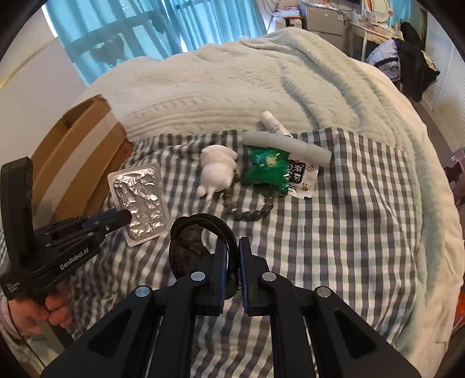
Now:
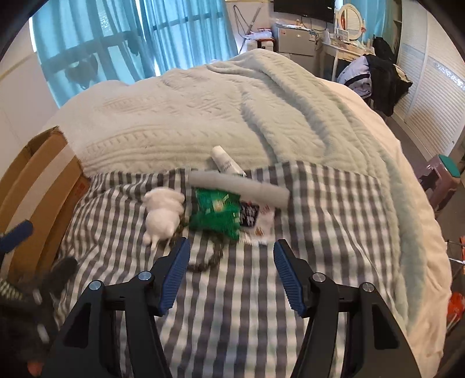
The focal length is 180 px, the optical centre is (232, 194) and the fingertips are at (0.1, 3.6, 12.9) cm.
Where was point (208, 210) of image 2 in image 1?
[263, 164]
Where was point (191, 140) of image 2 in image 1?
[241, 106]
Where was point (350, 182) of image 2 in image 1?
[381, 152]
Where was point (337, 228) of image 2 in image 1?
[371, 188]
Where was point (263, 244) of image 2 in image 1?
[308, 198]
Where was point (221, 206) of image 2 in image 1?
[273, 162]
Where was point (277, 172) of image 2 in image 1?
[320, 136]
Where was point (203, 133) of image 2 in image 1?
[251, 100]
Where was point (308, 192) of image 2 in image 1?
[347, 155]
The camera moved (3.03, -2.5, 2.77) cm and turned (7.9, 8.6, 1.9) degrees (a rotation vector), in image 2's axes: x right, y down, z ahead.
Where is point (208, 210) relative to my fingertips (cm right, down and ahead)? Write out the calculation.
In image 1: (263, 164)
Lens distortion: small
With the camera's turn undone = (263, 164) rotated by (-7.9, -8.6, -1.9) degrees = (235, 189)
Parallax in x = 235 - 208 = 27 px
Pixels from centre = 235 - 232 = 3 px
Depth = (focal length · move right - pixels from centre · move ahead) / parallax = (180 · 3.03 - 3 · 2.77) / 27 = (545.4 - 8.31) / 27 = 537.09 / 27 = 19.9 cm
Right of the camera = (x - centre x) · depth / focal length = (208 - 232) · 19.9 / 180 = -2.7 cm
Down from the camera = (y - centre y) · depth / focal length = (210 - 194) · 19.9 / 180 = 1.8 cm
From the fingertips = (right, down, depth) - fingertips = (-2.7, 1.8, 19.9) - (0.1, 3.6, 12.9) = (-2.8, -1.8, 7.0) cm
Would closing now pinch that exact spot? no
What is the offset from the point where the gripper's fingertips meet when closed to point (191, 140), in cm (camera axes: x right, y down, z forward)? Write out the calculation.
In image 1: (241, 106)
Lens distortion: too large to triangulate
Estimated depth ≈ 26.2 cm
Right of the camera ≈ -6.2 cm
Down from the camera ≈ -8.4 cm
From the fingertips = (right, down, depth) - fingertips = (-6.2, -8.4, 26.2) - (0.1, 3.6, 12.9) = (-6.3, -12.0, 13.3) cm
Would closing now pinch that exact spot? no
